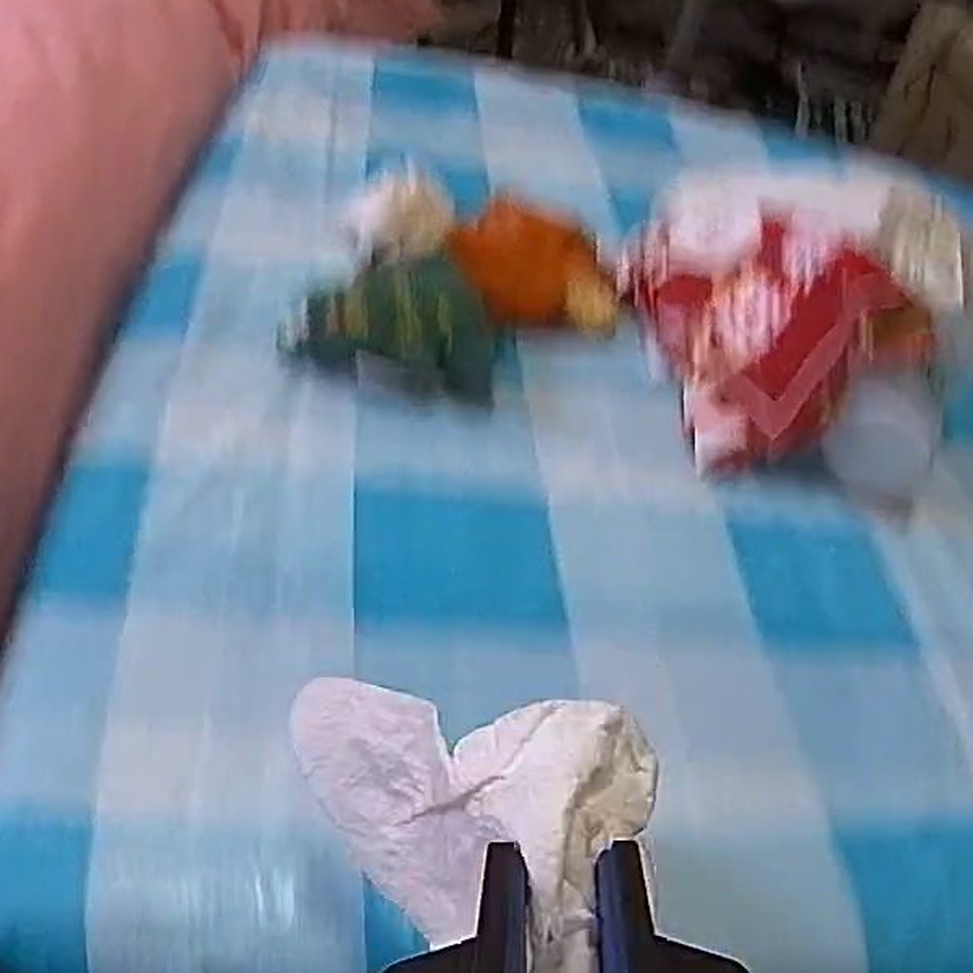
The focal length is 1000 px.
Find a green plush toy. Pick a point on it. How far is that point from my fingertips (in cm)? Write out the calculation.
Where the fingertips would meet: pixel (544, 884), depth ≈ 13.1 cm
Green plush toy: pixel (412, 314), depth ≈ 29.2 cm
Forward = object depth − fingertip depth = 29.2 − 13.1 = 16.1 cm
Right of the fingertips ≈ -4.1 cm
Down from the fingertips ≈ -12.9 cm
Distance = √(forward² + right² + down²) = √(16.1² + (-4.1)² + (-12.9)²) = 21.0 cm
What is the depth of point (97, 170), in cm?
30.6
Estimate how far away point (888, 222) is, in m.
0.362
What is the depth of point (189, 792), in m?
0.199
